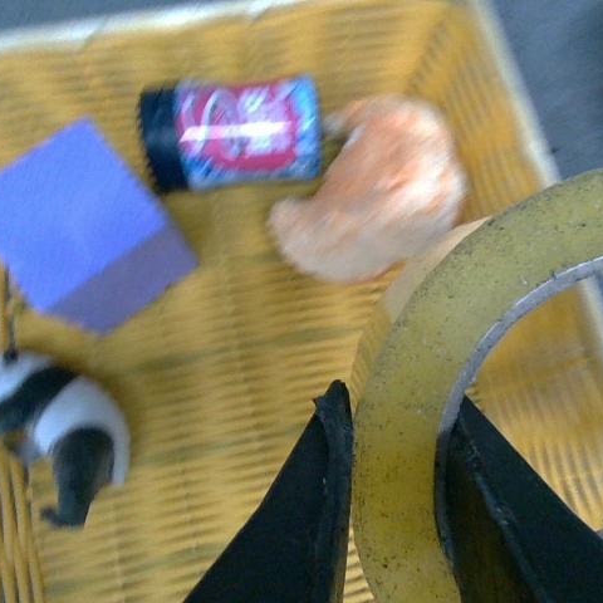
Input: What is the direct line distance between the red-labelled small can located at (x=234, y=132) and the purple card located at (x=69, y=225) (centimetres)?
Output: 7.9 centimetres
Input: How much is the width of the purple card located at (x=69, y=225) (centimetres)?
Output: 5.7 centimetres
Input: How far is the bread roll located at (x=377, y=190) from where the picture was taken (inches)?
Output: 8.2 inches
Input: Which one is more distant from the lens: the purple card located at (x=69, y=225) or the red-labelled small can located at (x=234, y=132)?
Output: the red-labelled small can
